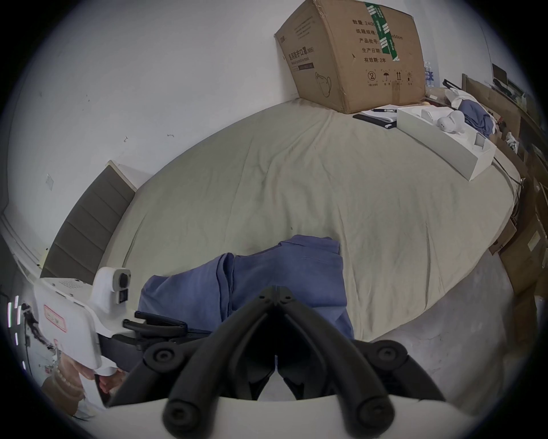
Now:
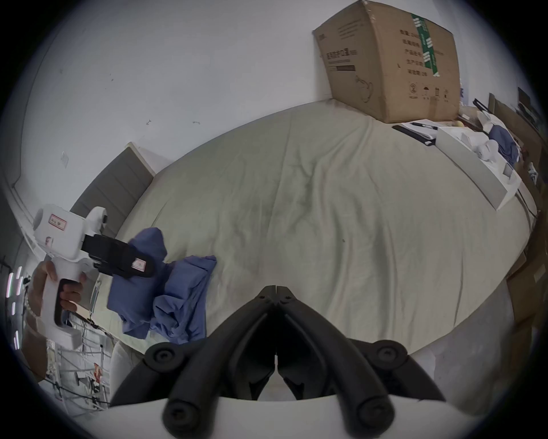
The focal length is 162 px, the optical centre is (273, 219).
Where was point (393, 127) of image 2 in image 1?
[353, 116]
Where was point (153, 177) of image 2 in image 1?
[134, 192]
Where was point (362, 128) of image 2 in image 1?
[321, 122]
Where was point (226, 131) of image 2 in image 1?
[199, 140]
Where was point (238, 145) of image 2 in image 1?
[208, 153]
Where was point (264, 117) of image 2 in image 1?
[234, 123]
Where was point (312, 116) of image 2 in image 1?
[277, 117]
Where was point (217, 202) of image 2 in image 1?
[186, 209]
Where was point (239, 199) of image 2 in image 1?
[205, 203]
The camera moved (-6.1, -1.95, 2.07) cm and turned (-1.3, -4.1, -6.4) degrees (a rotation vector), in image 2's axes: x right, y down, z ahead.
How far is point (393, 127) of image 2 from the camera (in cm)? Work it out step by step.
In image 1: (353, 116)
Lens distortion: too large to triangulate
Depth ~ 40.4 cm
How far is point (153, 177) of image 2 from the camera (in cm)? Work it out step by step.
In image 1: (134, 192)
Lens distortion: too large to triangulate
Depth ~ 108.8 cm
